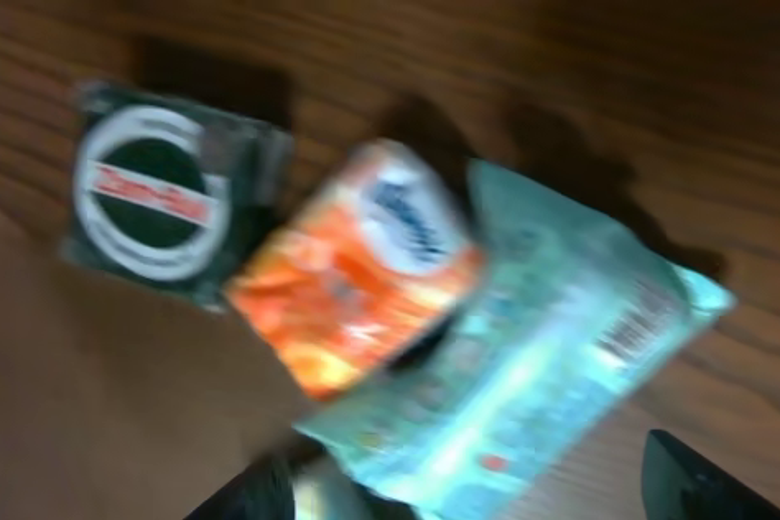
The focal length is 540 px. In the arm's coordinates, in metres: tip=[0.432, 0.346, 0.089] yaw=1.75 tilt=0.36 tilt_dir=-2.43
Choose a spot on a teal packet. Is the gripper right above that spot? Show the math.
Teal packet: pixel (524, 379)
Spot straight below the gripper: (488, 396)
Gap right in the picture ≈ 0.009 m
Gap up in the picture ≈ 0.005 m
Picture right, in the arm's axes = (cos(yaw), sin(yaw)) = (cos(1.75), sin(1.75)) = (-0.178, 0.984)
Picture up, in the arm's axes = (-sin(yaw), cos(yaw)) = (-0.984, -0.178)
Move = gap right · picture right + gap up · picture up = 0.009 · (-0.178, 0.984) + 0.005 · (-0.984, -0.178) = (-0.007, 0.008) m
Goal = tip + move = (0.432, 0.346) + (-0.007, 0.008) = (0.425, 0.354) m
Distance to move = √((-0.007)² + 0.008²) = 0.011 m
Lined up (within 0.02 m)? 0.011 < 0.02, so yes
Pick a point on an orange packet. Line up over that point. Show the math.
Orange packet: pixel (348, 270)
Spot straight below the gripper: (488, 396)
Gap right in the picture ≈ -0.044 m
Gap up in the picture ≈ 0.033 m
Picture right, in the arm's axes = (cos(yaw), sin(yaw)) = (cos(1.75), sin(1.75)) = (-0.178, 0.984)
Picture up, in the arm's axes = (-sin(yaw), cos(yaw)) = (-0.984, -0.178)
Move = gap right · picture right + gap up · picture up = -0.044 · (-0.178, 0.984) + 0.033 · (-0.984, -0.178) = (-0.025, -0.049) m
Goal = tip + move = (0.432, 0.346) + (-0.025, -0.049) = (0.407, 0.297) m
Distance to move = √((-0.025)² + (-0.049)²) = 0.055 m
Lined up before moving (within 0.02 m)? 0.055 ≥ 0.02, so no
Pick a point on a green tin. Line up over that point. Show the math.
Green tin: pixel (168, 188)
Spot straight below the gripper: (488, 396)
Gap right in the picture ≈ -0.105 m
Gap up in the picture ≈ 0.058 m
Picture right, in the arm's axes = (cos(yaw), sin(yaw)) = (cos(1.75), sin(1.75)) = (-0.178, 0.984)
Picture up, in the arm's axes = (-sin(yaw), cos(yaw)) = (-0.984, -0.178)
Move = gap right · picture right + gap up · picture up = -0.105 · (-0.178, 0.984) + 0.058 · (-0.984, -0.178) = (-0.038, -0.114) m
Goal = tip + move = (0.432, 0.346) + (-0.038, -0.114) = (0.394, 0.232) m
Distance to move = √((-0.038)² + (-0.114)²) = 0.120 m
Lined up before moving (within 0.02 m)? 0.120 ≥ 0.02, so no
